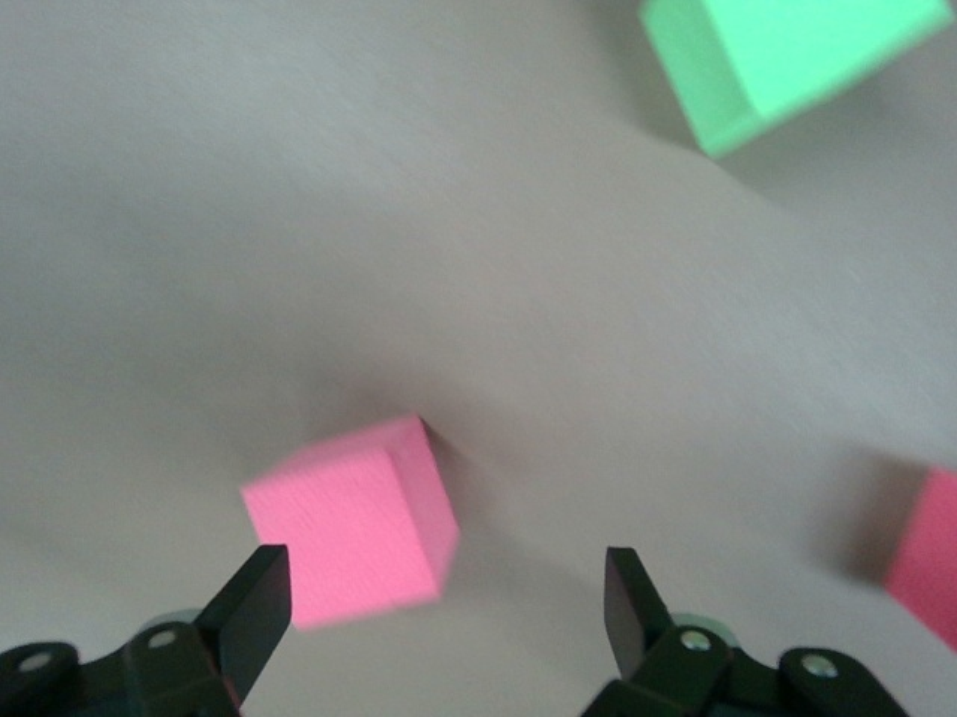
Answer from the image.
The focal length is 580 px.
> The gripper tips — how far from the red foam cube at [356, 504]?
(A) 230 mm
(B) 120 mm
(C) 62 mm
(D) 32 mm
C
> how far to the green cube at [749, 63] from the fingertips
(A) 103 mm
(B) 183 mm
(C) 324 mm
(D) 58 mm
B
